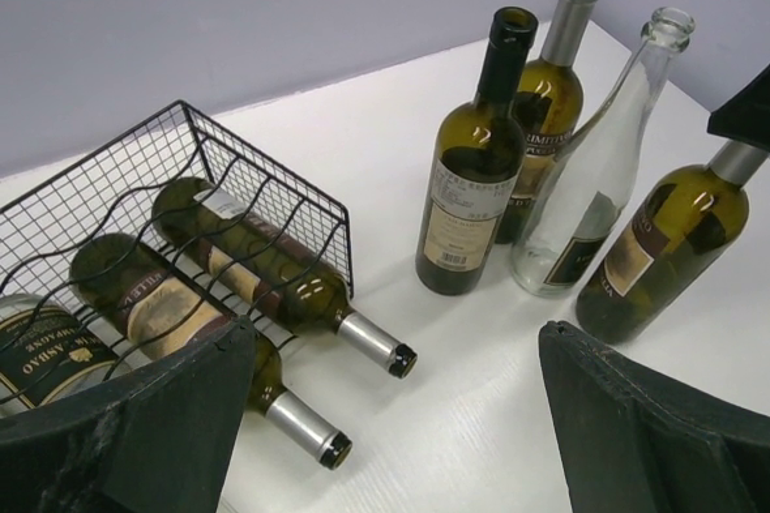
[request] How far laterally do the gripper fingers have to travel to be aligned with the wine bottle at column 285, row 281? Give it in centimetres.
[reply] left by 11.3 centimetres
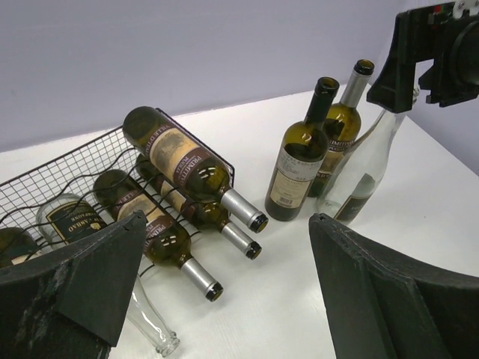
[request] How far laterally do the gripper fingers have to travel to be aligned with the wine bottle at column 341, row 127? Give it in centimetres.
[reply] right by 17.5 centimetres
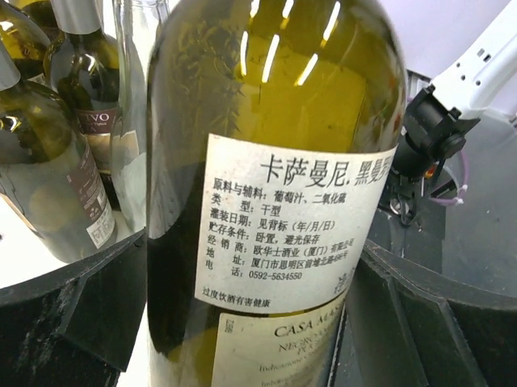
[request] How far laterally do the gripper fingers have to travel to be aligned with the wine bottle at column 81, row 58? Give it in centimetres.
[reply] left by 13.0 centimetres
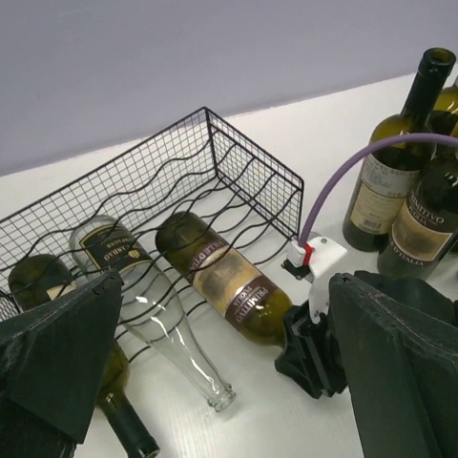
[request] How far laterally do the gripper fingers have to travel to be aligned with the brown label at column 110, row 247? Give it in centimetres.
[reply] left by 16.3 centimetres
